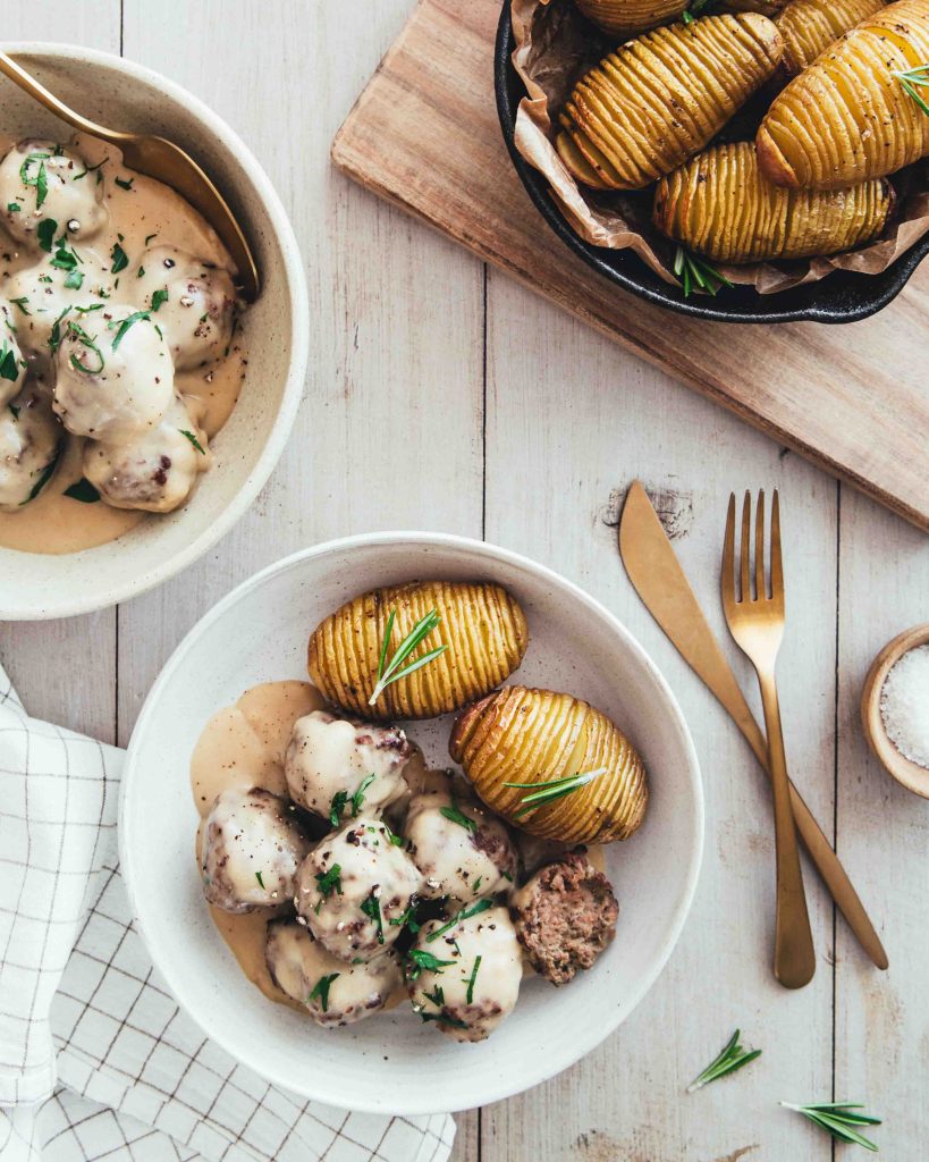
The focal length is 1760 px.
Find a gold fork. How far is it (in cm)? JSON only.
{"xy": [761, 654], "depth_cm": 72.1}
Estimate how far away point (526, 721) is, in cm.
65.6
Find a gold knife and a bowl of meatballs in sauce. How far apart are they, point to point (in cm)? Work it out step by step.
Gold knife: pixel (720, 679), depth ≈ 72.1 cm
Bowl of meatballs in sauce: pixel (407, 822), depth ≈ 67.3 cm
Difference across the image ≈ 13.7 cm
Depth difference = 72.1 - 67.3 = 4.8 cm
Distance = sqrt(difference across the image^2 + depth difference^2) = sqrt(13.7^2 + 4.8^2) = 14.5 cm
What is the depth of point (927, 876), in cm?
74.1
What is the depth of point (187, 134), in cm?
65.0
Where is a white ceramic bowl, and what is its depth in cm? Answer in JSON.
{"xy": [398, 1035], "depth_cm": 69.9}
